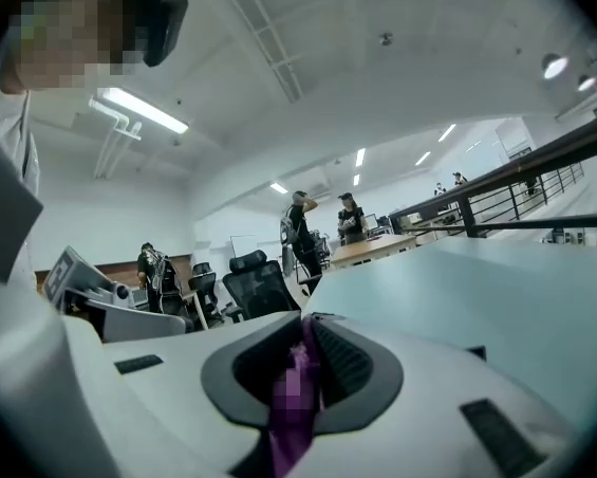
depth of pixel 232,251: 164.1 in
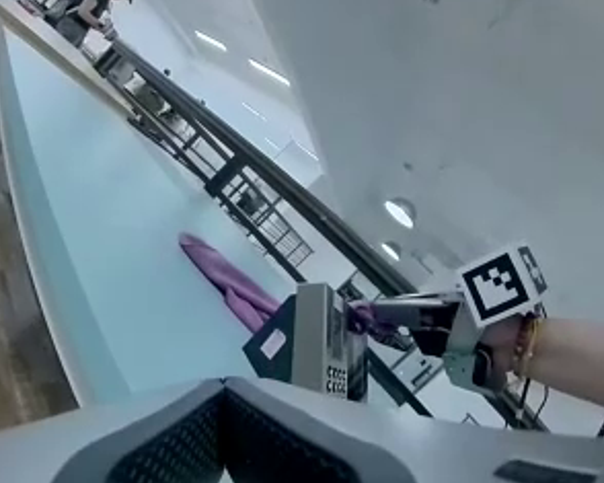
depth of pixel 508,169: 141.2 in
